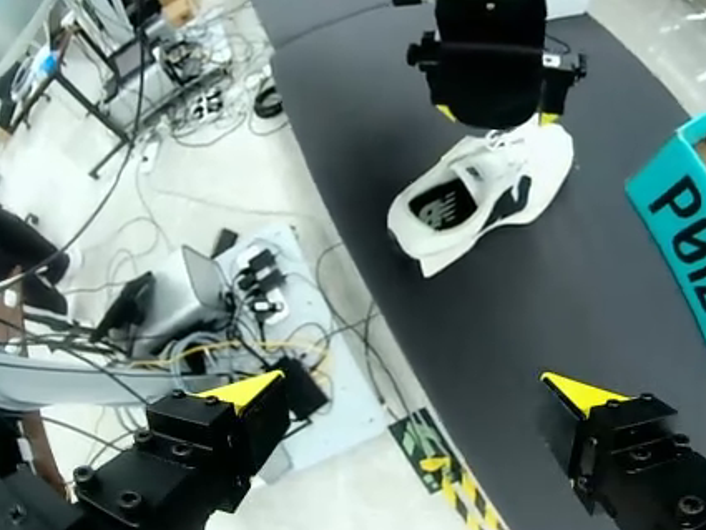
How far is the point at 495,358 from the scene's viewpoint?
1.289ft

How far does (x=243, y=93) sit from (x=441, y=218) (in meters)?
1.615

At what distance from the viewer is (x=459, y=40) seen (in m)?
0.187

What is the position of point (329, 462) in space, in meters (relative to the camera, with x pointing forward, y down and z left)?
(1.102, 0.691, 0.107)

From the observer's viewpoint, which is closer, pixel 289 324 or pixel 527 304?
pixel 527 304

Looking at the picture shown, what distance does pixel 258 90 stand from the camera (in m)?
1.598

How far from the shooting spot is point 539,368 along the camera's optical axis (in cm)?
37.7

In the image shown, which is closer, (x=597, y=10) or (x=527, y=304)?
(x=527, y=304)

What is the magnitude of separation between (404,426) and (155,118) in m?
2.026

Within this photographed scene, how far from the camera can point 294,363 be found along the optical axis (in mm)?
1089

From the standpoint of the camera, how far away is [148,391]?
76.1 centimetres

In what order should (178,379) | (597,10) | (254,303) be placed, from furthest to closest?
(597,10)
(254,303)
(178,379)

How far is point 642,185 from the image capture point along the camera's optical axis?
0.362 m

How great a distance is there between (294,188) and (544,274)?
115.1 centimetres

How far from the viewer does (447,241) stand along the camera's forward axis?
373 millimetres

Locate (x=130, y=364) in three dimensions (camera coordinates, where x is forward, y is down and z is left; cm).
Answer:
(95.2, 32.0, 74.2)

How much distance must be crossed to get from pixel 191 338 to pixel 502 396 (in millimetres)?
984

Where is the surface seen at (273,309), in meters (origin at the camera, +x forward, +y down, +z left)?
(1.128, 0.145, 0.263)

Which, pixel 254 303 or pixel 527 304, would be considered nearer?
pixel 527 304

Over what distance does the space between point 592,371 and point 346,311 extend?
90.9cm

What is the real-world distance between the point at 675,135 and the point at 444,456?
44.14 inches

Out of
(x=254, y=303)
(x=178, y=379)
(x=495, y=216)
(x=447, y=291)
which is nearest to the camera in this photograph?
(x=495, y=216)

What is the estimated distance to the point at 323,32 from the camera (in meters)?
0.601
